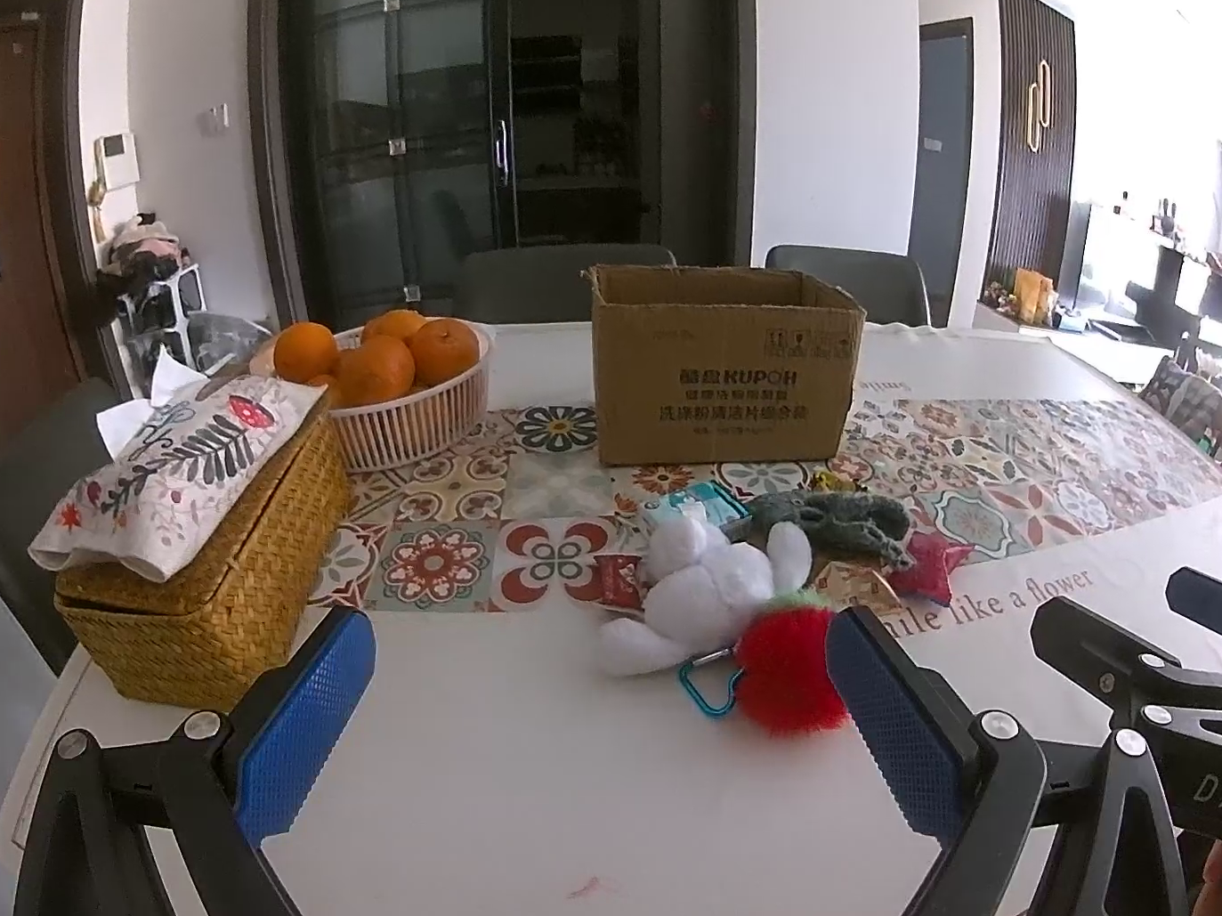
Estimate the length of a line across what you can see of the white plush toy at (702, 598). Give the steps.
Physical size ≈ 8.3 cm
Endpoints: (674, 517), (720, 648)
Size in the image = √((720 − 674)² + (648 − 517)²) = 139 px
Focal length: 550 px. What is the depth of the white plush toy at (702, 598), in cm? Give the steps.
Distance = focal length × physical size ÷ size in the image = 550 × 8.3 ÷ 139 = 32.8 cm
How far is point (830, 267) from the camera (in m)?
0.92
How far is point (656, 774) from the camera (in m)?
0.25
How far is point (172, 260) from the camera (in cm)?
129.8
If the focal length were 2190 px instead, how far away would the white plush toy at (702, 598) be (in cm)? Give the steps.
Distance = focal length × physical size ÷ size in the image = 2190 × 8.3 ÷ 139 = 130.8 cm
